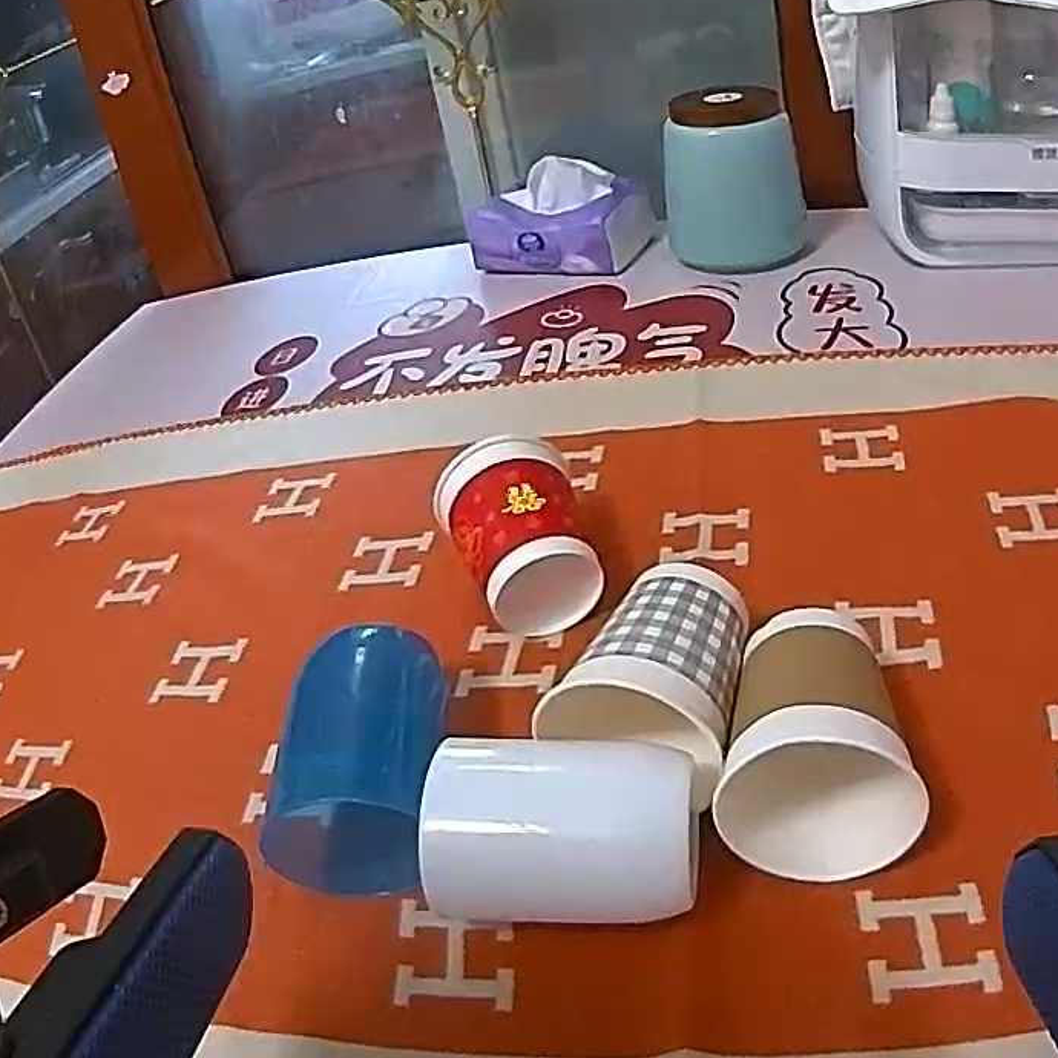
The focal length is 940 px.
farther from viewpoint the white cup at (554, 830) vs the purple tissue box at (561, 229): purple tissue box
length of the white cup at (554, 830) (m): 0.10
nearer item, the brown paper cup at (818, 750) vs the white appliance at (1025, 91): brown paper cup
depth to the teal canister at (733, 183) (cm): 69
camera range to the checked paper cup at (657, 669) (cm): 34
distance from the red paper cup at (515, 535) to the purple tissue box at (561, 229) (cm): 43
